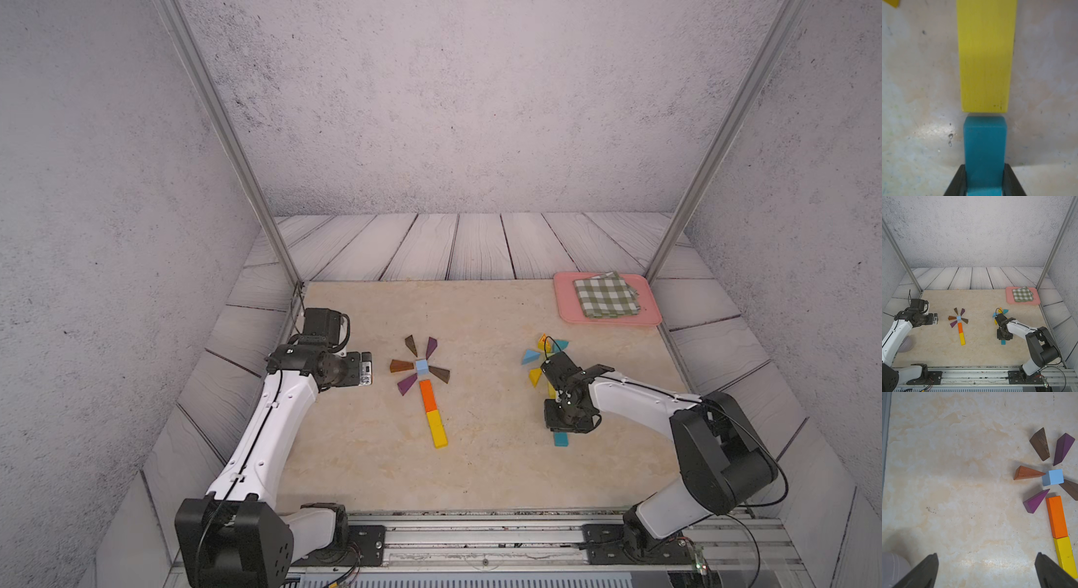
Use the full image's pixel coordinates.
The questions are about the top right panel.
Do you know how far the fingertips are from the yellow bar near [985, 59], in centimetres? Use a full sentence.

The distance separating the yellow bar near [985, 59] from the fingertips is 8.1 centimetres.

